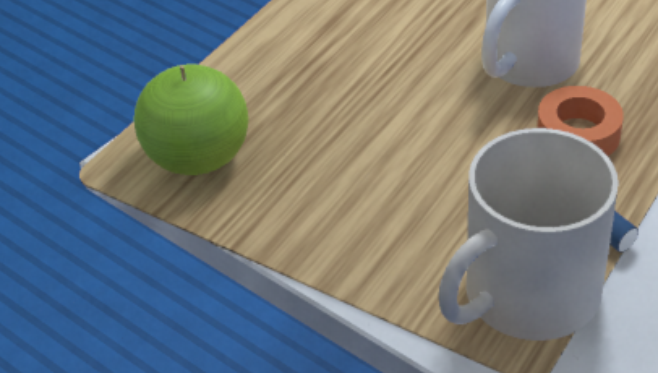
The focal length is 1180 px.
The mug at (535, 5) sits 0.77 m from the camera.
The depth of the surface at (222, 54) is 0.87 m.
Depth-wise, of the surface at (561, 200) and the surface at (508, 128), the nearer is the surface at (561, 200).
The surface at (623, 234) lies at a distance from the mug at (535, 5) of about 0.17 m.
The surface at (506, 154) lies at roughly 0.66 m from the camera.
